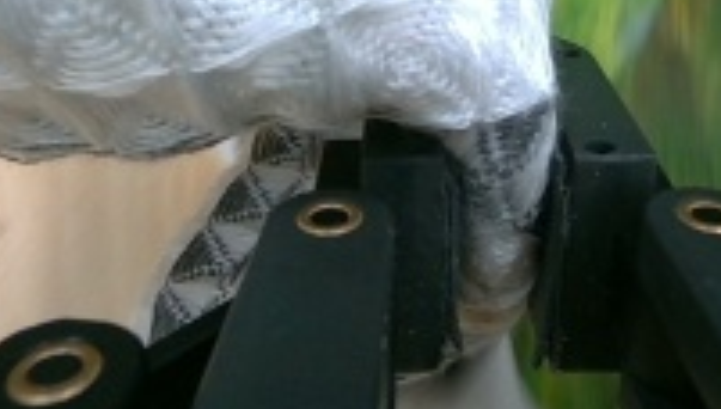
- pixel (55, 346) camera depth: 0.07 metres.
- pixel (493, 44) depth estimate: 0.07 metres.
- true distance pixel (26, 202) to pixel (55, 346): 0.15 metres.
